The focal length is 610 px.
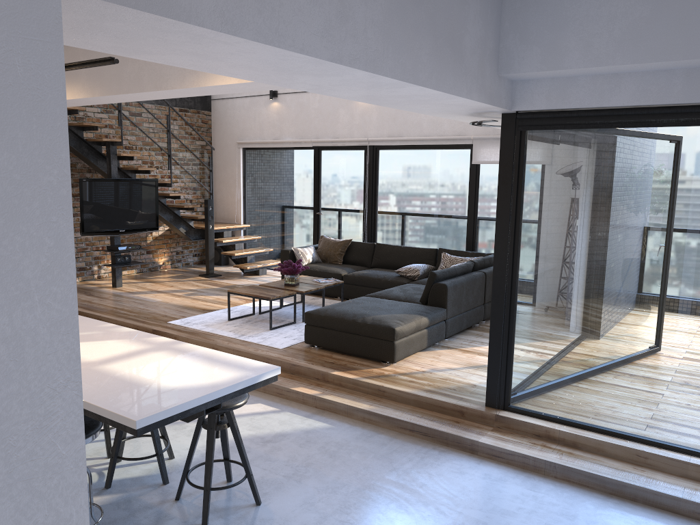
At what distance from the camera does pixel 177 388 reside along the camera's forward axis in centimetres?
261

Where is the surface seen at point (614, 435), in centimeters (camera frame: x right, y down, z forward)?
(170, 105, 389)

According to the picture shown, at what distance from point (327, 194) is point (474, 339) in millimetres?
4159

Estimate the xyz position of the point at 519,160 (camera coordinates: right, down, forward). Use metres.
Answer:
(1.13, -0.74, 4.03)

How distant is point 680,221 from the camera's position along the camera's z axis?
11.6 feet

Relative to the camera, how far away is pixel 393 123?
28.1ft

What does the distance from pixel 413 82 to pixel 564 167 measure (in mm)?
1529

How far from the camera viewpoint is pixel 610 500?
3506 mm

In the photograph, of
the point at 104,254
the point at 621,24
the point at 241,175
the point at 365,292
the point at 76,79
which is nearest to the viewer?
the point at 621,24

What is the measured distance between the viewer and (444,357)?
5.50 metres

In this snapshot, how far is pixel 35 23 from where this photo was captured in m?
0.61

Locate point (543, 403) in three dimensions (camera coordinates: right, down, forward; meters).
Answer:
(1.32, 0.90, 4.15)

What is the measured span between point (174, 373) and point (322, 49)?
158cm

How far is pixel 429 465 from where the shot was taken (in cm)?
389

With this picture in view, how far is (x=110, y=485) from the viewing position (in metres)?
3.54

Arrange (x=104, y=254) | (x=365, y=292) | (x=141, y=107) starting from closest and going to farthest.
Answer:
(x=365, y=292) → (x=141, y=107) → (x=104, y=254)

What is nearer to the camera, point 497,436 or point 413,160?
point 497,436

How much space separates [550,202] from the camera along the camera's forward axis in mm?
3963

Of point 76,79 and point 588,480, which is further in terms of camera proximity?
point 76,79

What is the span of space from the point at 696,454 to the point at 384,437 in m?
1.95

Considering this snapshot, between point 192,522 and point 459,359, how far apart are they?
9.63ft

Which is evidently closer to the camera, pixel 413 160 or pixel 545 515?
pixel 545 515

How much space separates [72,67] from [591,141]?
298 cm
